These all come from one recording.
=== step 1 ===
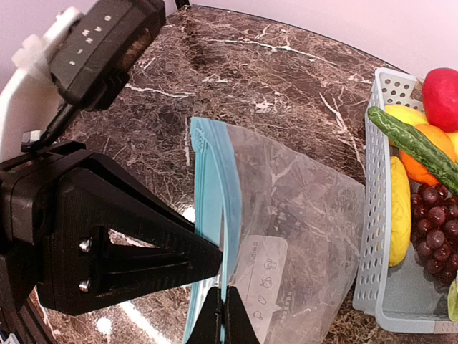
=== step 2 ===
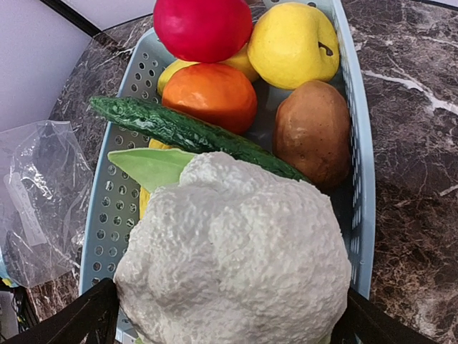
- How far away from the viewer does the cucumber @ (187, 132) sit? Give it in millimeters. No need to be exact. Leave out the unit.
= 158
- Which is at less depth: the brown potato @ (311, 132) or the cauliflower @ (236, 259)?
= cauliflower
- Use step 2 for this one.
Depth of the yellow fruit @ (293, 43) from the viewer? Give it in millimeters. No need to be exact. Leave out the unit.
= 153
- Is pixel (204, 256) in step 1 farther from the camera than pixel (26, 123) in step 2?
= No.
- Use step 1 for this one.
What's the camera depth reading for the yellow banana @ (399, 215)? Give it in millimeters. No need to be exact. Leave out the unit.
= 201
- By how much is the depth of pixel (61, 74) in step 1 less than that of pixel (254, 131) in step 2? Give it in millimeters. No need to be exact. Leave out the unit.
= 146
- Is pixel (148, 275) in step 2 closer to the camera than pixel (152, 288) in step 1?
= Yes.
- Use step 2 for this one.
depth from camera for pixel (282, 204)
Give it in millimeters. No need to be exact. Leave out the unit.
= 75
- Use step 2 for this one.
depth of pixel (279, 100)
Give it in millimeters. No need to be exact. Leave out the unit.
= 215
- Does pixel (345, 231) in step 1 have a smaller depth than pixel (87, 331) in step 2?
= No.
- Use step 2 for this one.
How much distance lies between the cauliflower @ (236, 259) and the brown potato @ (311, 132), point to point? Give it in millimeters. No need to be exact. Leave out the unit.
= 98
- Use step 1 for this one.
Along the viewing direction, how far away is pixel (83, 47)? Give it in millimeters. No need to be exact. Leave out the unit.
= 69
